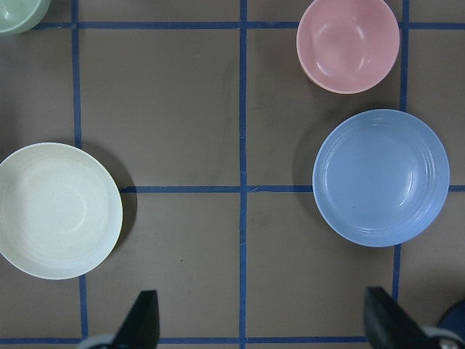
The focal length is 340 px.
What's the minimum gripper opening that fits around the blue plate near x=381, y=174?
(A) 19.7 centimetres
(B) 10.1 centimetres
A

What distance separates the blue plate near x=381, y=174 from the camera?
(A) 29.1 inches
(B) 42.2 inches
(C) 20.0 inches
C

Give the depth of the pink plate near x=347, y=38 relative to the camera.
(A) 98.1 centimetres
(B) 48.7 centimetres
B

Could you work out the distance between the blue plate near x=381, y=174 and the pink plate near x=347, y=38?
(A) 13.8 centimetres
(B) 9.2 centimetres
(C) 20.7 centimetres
C

